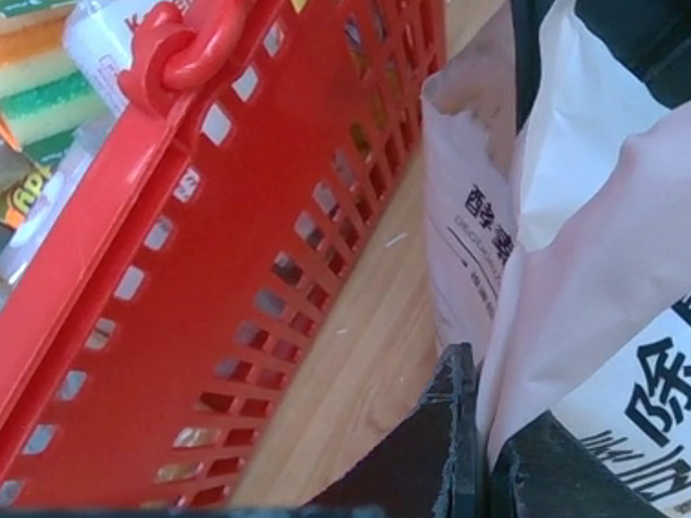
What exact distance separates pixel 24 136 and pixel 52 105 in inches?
0.68

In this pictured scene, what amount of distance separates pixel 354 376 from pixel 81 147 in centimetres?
16.2

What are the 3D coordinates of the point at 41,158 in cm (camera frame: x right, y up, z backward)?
(-12.6, 4.2, -36.3)

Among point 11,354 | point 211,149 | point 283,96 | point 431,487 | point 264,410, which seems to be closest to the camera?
point 431,487

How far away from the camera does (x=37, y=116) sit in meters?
0.354

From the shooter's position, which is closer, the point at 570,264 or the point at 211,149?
the point at 570,264

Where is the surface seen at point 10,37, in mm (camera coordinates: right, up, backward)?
(-127, 86, -334)

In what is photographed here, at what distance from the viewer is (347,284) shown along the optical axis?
0.414m

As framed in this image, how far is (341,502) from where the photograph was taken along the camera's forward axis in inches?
3.20

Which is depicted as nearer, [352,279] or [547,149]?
[547,149]

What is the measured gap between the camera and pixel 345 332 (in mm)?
408

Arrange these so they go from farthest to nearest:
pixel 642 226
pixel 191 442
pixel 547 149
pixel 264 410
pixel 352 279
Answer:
pixel 352 279 → pixel 264 410 → pixel 191 442 → pixel 547 149 → pixel 642 226

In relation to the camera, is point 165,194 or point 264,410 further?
point 264,410

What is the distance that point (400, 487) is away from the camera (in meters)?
0.085

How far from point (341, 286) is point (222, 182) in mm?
173

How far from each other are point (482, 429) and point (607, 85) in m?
0.074

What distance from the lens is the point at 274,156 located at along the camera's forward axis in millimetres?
258

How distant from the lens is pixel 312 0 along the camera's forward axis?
0.769ft

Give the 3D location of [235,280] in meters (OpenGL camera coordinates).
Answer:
(-0.035, -0.008, -0.278)

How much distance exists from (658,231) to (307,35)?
16.0 centimetres

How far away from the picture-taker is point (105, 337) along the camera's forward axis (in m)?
0.223

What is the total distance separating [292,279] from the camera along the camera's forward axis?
33.8 cm

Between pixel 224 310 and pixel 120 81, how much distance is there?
0.120m
